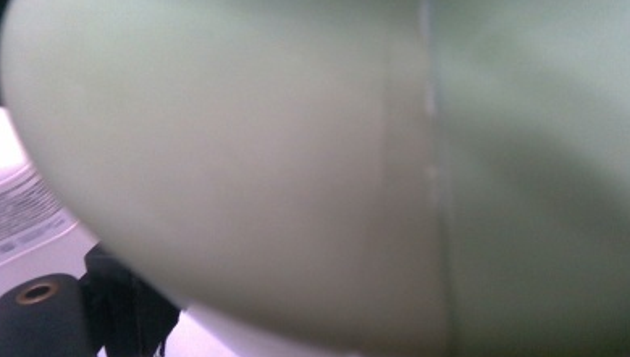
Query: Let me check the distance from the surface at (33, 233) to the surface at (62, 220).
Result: roughly 0.6 in
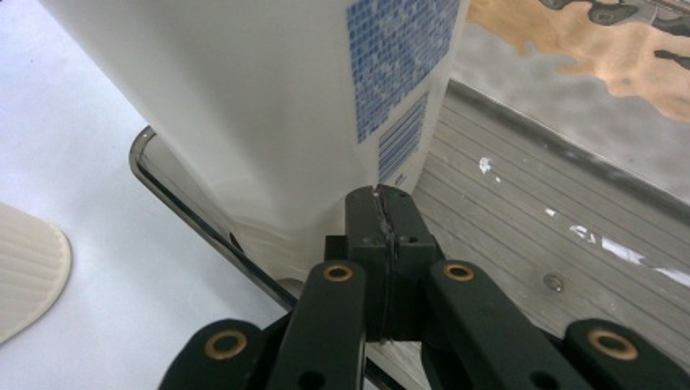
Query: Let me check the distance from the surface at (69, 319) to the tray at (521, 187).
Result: roughly 8.5 in
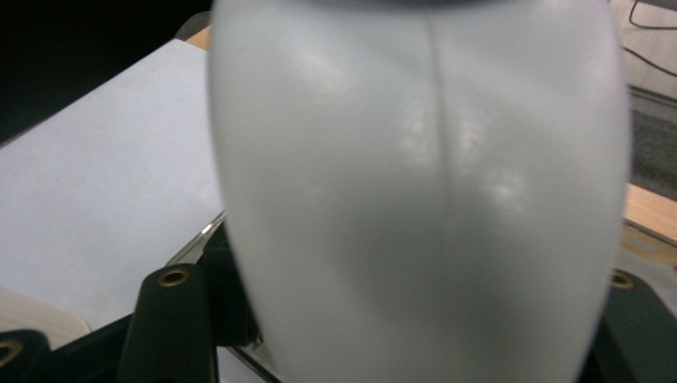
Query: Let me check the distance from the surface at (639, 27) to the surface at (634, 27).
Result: roughly 0.8 in
